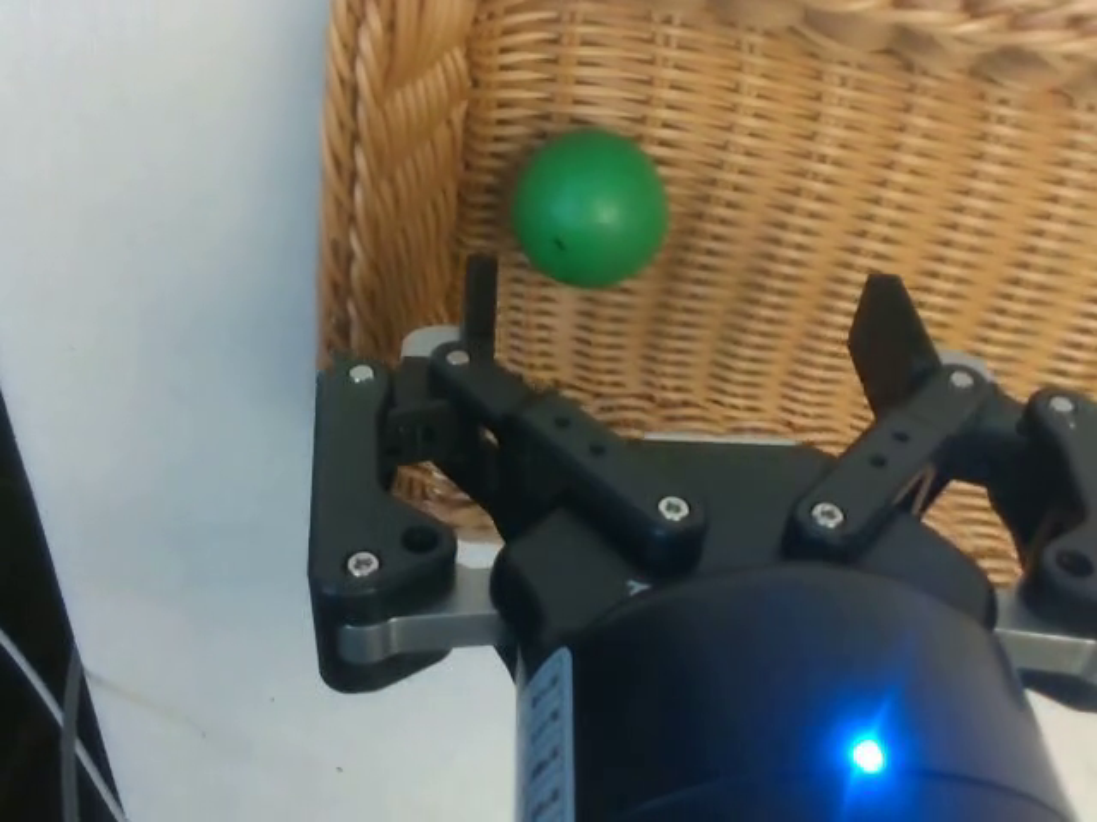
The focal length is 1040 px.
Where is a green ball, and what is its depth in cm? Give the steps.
Position in the image: (588, 206)
Edges: (560, 138), (618, 281)
Size in the image = √((618 − 560)² + (281 − 138)²) = 154 px
Actual size ≈ 4.2 cm
Depth = focal length × actual size ÷ size in the image = 1040 × 4.2 ÷ 154 = 28.4 cm
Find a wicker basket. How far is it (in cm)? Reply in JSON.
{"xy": [832, 141], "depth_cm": 30.4}
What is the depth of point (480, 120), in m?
0.305
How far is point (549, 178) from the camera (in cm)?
28.0
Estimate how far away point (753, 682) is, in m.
0.108
